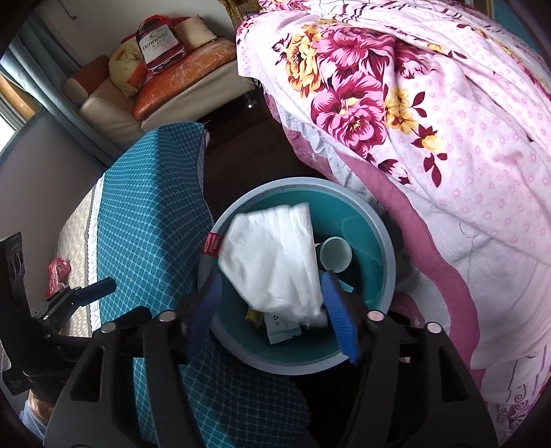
### Estimate depth: the surface at 116,289.
About 23.1cm

### What's the distance to the surface at 291,372 from the camera position?
About 17.6cm

### Estimate the distance from the camera to the surface at 186,339.
About 6.6cm

### camera to the surface at 369,187 longer than camera to the surface at 359,152?
Yes

### how far away is the surface at 186,339 from the surface at 291,372
About 16.3cm

### How far apart are the surface at 355,259 and the surface at 116,289 in real space, point to point?
About 37.5cm

### Which is nearer in depth, the surface at 355,259 or the surface at 123,305?
The surface at 123,305

### Please determine how far apart the surface at 123,305 and the surface at 369,187 are.
About 37.3cm

